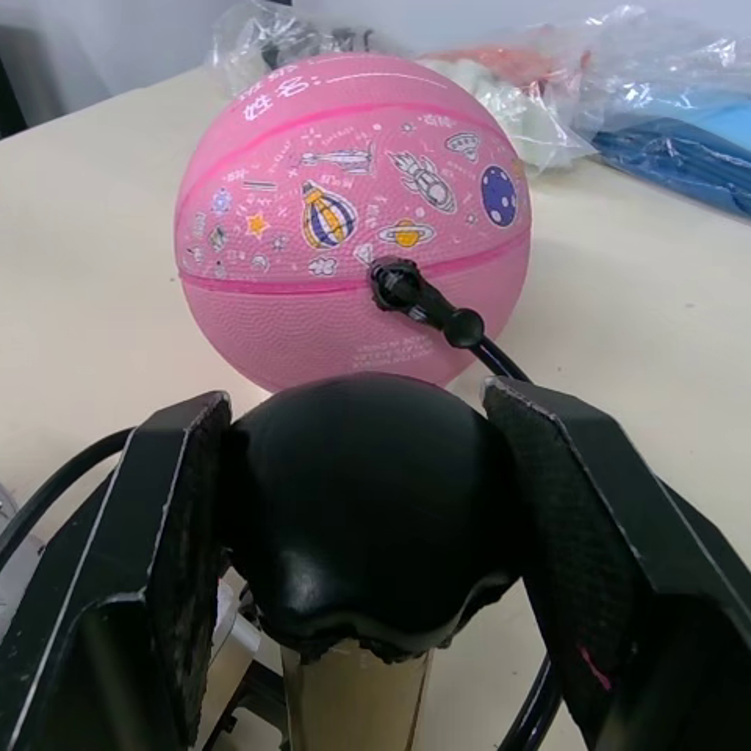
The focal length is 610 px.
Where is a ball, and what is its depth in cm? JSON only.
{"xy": [349, 160], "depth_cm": 24.9}
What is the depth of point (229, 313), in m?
0.275
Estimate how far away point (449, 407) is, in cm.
9.0
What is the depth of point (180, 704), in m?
0.063
